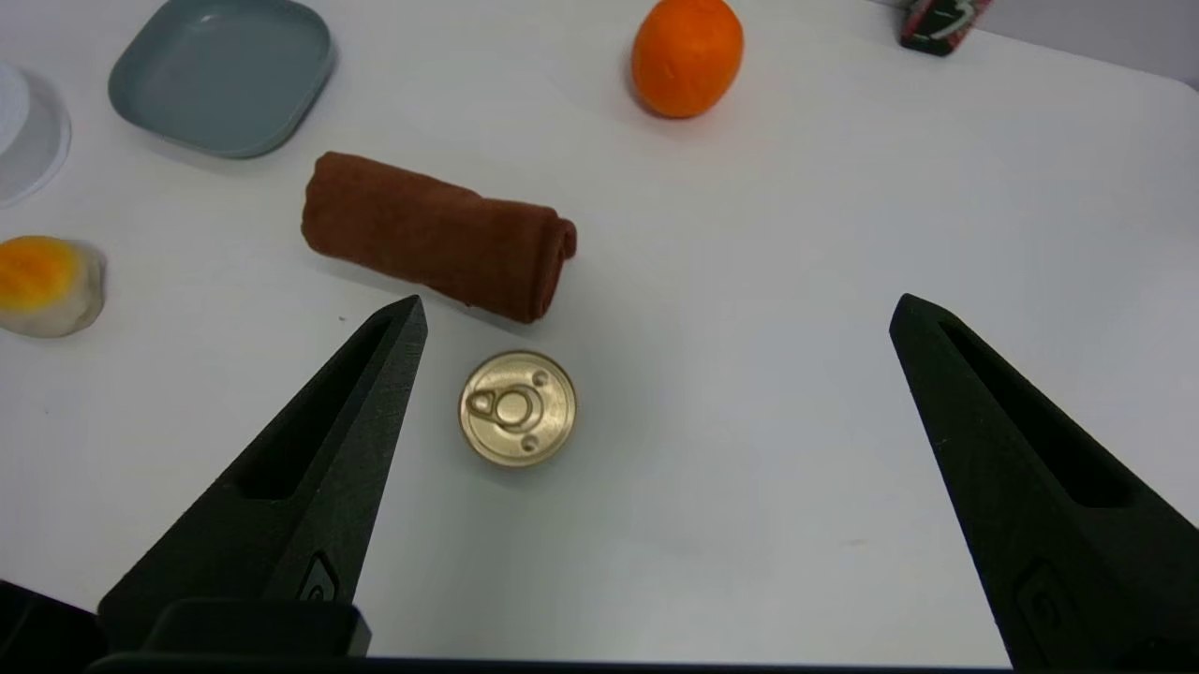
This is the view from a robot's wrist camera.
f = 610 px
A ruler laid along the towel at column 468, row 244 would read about 15 cm.
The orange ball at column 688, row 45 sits 37 cm from the camera.
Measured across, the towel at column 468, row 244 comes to 6 cm.
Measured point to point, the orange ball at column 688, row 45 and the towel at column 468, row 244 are 18 cm apart.
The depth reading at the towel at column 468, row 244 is 34 cm.
